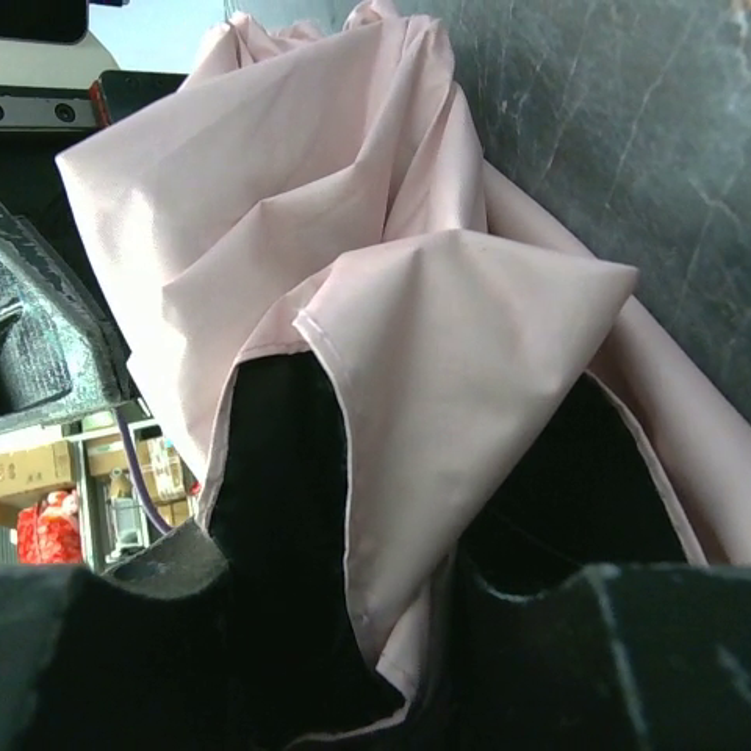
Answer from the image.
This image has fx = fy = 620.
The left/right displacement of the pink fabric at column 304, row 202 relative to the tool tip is 0.2 in to the left.
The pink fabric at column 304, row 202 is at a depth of 3.3 in.
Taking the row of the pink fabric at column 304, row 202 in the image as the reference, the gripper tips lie below it.
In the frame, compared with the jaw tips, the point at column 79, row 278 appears higher.
